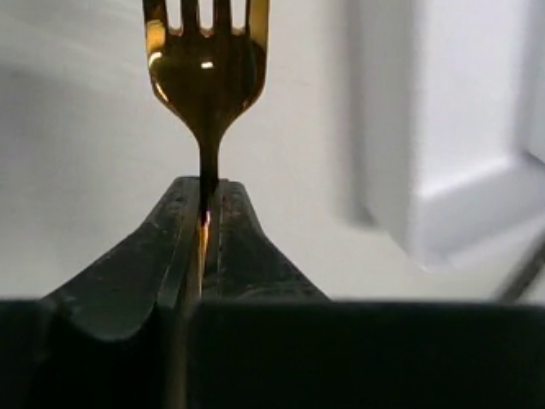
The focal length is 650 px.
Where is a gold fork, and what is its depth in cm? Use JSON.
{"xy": [207, 71], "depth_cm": 13.3}
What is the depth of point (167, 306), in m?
0.077
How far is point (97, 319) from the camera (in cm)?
6.8
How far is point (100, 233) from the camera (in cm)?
25.5
